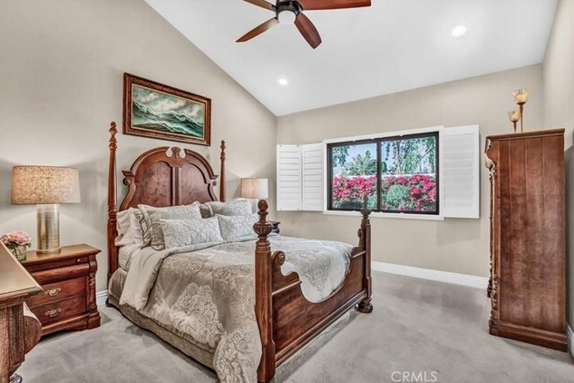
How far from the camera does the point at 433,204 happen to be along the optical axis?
4.18 m

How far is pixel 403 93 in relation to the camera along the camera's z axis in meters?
4.32

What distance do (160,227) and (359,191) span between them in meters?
3.19

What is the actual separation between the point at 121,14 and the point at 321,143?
10.7 ft

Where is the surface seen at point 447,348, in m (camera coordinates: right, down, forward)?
(1.27, 1.24, 2.31)

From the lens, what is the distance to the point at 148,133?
144 inches

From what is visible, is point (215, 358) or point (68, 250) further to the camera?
point (68, 250)

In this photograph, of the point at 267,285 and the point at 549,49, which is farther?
the point at 549,49

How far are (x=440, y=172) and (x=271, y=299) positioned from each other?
324 centimetres

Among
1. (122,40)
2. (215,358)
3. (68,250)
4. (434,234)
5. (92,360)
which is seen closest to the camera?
(215,358)

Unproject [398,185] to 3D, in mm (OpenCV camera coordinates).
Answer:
(1721, -91, 4487)

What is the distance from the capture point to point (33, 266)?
93.0 inches

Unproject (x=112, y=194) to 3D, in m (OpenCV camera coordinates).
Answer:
(-1.93, 0.04, 3.22)

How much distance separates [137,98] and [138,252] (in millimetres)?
1917

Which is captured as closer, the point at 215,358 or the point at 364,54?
the point at 215,358

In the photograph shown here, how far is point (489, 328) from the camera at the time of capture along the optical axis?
8.43 ft

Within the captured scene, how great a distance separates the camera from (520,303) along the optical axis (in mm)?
2434

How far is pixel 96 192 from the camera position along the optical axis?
3.21 meters

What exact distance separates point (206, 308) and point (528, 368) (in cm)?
229

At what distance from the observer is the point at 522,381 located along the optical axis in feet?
6.25

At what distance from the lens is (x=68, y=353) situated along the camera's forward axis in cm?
224

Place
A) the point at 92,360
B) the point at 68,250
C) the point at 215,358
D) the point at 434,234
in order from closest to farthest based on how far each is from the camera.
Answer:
the point at 215,358
the point at 92,360
the point at 68,250
the point at 434,234

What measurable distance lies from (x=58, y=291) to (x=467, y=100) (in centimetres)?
500
